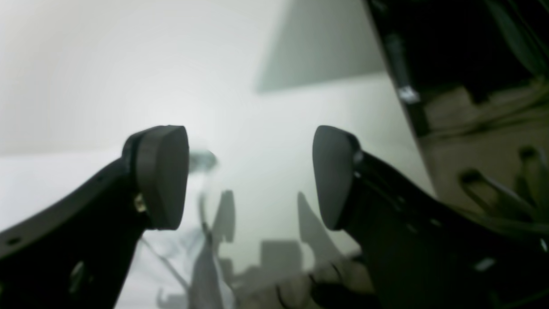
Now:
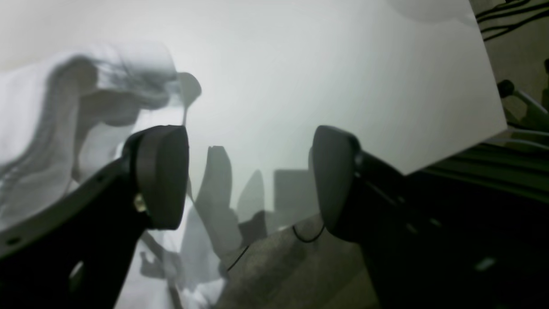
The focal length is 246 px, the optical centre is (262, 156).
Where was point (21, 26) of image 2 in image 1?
[125, 121]
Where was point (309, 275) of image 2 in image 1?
out of view
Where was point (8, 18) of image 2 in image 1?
[117, 115]
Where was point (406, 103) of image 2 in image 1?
hidden
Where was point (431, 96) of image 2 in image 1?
hidden
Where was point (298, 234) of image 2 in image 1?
[283, 303]
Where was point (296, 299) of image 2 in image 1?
out of view
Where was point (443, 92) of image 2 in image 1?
hidden
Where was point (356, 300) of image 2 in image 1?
out of view
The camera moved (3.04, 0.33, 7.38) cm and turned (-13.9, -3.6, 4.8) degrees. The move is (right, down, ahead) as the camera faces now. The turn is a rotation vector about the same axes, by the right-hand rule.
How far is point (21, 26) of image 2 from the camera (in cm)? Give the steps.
Same point in image 1: (125, 121)
Lens distortion: too large to triangulate
Estimated depth ~ 14.8 cm
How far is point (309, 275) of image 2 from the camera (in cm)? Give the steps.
Same point in image 1: out of view, so can't triangulate
Estimated depth ~ 95.0 cm
